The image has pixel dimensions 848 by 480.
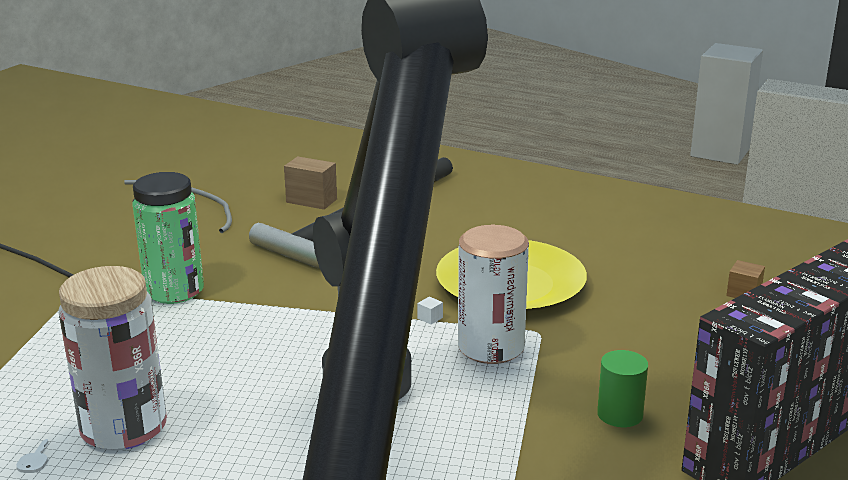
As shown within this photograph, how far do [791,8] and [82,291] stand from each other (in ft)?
12.536

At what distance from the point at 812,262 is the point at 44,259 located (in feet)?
2.760

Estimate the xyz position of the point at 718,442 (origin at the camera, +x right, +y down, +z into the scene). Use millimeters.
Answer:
(235, 162, 882)

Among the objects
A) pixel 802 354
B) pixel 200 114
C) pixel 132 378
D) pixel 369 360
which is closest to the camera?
pixel 369 360

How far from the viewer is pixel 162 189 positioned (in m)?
1.129

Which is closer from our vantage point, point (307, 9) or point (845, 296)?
point (845, 296)

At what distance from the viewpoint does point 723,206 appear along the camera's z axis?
1.402 metres

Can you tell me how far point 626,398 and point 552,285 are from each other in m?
0.260

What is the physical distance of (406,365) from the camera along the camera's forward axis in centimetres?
101.0

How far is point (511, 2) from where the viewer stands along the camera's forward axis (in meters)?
5.241

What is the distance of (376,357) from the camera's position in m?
0.656

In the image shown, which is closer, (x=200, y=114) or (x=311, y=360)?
(x=311, y=360)

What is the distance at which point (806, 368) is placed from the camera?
2.875 ft

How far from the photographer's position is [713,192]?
3609mm

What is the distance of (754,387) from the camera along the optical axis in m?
0.837

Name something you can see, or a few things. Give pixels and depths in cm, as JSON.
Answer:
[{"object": "block", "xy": [430, 310], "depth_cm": 113.2}]

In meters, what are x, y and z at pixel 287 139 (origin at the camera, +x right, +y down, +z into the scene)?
(-0.200, -0.147, 1.621)

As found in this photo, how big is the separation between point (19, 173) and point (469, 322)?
768mm
